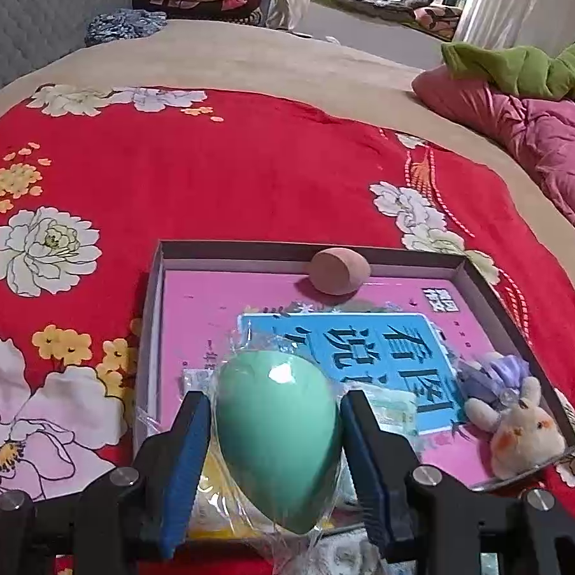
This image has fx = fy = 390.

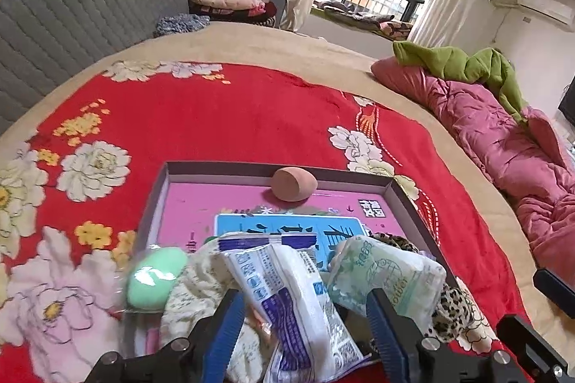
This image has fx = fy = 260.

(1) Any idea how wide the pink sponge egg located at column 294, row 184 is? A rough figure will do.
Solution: 54 millimetres.
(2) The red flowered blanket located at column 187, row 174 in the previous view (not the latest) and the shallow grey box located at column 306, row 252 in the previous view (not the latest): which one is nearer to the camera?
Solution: The shallow grey box.
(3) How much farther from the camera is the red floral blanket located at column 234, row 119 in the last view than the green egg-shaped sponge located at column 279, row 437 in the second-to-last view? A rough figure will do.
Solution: 273 millimetres.
